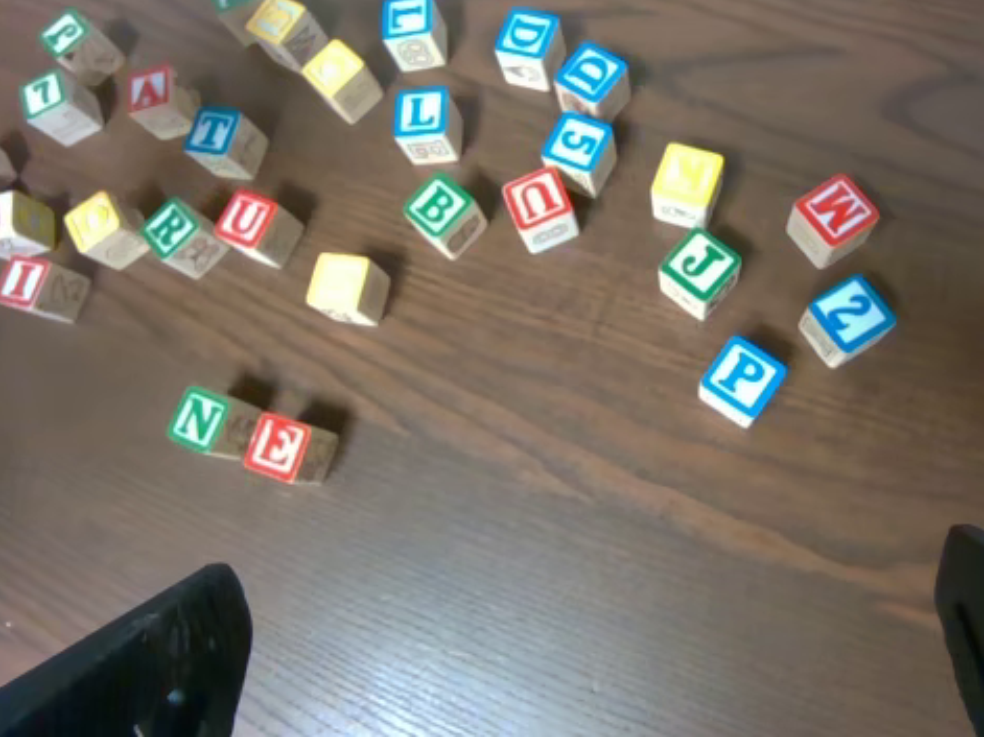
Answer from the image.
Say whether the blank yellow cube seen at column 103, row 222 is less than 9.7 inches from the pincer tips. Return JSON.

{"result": false}

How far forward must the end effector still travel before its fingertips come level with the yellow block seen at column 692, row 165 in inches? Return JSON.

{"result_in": 11.2}

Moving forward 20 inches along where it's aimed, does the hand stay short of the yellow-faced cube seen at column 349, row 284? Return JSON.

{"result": false}

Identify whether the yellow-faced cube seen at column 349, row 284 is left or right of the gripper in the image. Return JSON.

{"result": "left"}

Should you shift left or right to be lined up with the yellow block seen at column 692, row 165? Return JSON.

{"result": "right"}

